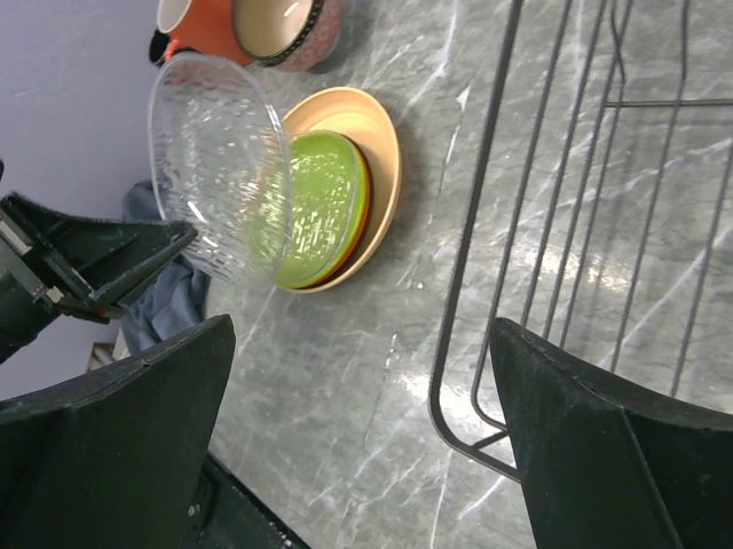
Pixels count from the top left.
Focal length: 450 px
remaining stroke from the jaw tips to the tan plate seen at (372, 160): 25.3 centimeters.
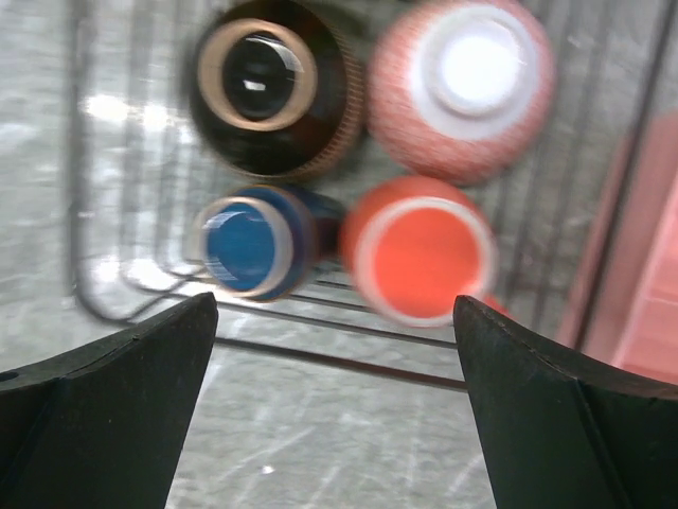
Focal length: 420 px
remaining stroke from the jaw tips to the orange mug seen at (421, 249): 3.4 centimeters.
